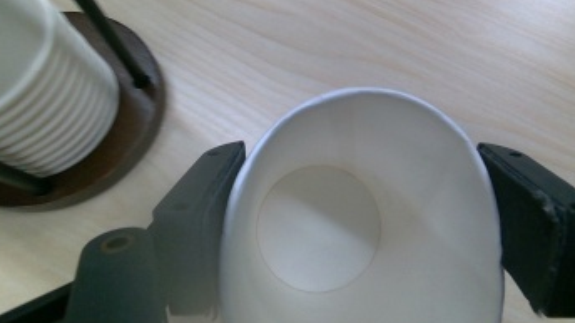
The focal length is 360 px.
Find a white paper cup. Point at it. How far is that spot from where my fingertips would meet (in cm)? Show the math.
Where the fingertips would meet: pixel (355, 164), depth ≈ 11.2 cm
White paper cup: pixel (405, 283), depth ≈ 10.8 cm
Forward = object depth − fingertip depth = 10.8 − 11.2 = -0.4 cm
Right of the fingertips ≈ 1.5 cm
Down from the fingertips ≈ 3.5 cm
Total distance = √(forward² + right² + down²) = √((-0.4)² + 1.5² + 3.5²) = 3.8 cm
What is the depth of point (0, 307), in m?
0.154
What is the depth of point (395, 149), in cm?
10.5
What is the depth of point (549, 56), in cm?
21.4
